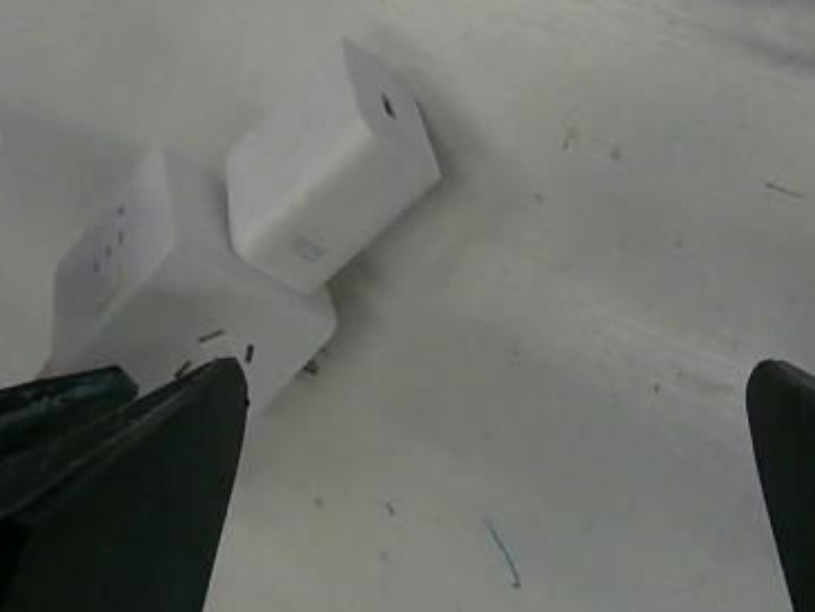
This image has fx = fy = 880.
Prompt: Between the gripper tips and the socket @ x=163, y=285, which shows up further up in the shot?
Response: The socket @ x=163, y=285 is further up in the shot.

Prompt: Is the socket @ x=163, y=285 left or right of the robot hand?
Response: Left.

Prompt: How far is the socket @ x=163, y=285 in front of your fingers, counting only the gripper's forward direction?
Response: 6.7 cm from the fingertips.

